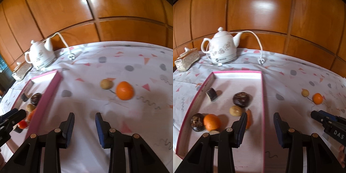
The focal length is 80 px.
Q: i need the depth for the loose plug located at <261, 61>
A: The camera is 38.0cm from the loose plug located at <261, 61>.
Q: Please compute the straight-line distance between the white cloth located at <287, 74> and the loose plug located at <261, 61>.
A: That's roughly 14.0cm.
Q: Which is nearer in depth, pixel <212, 77> or the white cloth located at <287, 74>?
A: Pixel <212, 77> is the nearer one.
Q: What's the depth to pixel <296, 89>?
A: 27.0cm.
Q: Please report the distance between the lens and the white ceramic electric kettle located at <222, 46>.
A: 31.4cm from the camera.
